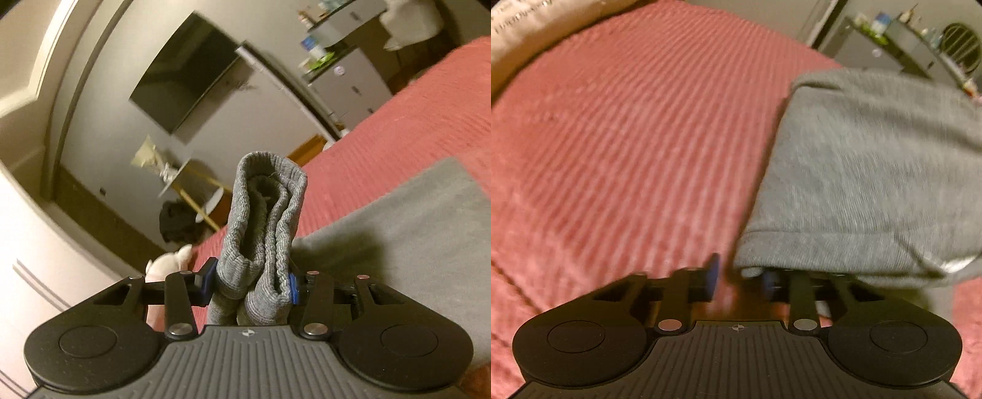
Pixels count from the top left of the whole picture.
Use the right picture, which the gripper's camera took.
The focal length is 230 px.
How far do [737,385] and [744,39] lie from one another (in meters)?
0.495

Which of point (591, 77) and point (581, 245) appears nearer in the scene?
point (581, 245)

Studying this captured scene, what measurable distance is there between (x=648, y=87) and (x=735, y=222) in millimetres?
202

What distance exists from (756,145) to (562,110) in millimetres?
239

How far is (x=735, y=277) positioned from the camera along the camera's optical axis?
0.186 meters

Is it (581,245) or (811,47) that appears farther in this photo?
(811,47)

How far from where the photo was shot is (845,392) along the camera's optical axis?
37 mm

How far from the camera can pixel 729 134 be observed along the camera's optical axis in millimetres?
251

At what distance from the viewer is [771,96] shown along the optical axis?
304 millimetres

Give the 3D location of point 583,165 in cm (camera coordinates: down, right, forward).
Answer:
(-4.2, -14.6, 18.9)

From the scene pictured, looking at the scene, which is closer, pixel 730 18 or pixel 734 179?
pixel 734 179

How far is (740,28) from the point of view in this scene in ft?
1.307

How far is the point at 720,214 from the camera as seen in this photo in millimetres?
208

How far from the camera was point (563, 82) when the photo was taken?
0.216 meters

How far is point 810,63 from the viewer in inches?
15.97

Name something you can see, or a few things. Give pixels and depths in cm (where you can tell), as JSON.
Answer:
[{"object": "bed", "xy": [628, 137], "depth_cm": 21.7}, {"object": "pants", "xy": [874, 172]}, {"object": "lower-centre hem", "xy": [798, 248]}]

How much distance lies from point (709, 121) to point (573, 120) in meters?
0.160

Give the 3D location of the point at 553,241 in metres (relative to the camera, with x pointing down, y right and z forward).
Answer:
(0.028, -0.151, 0.151)
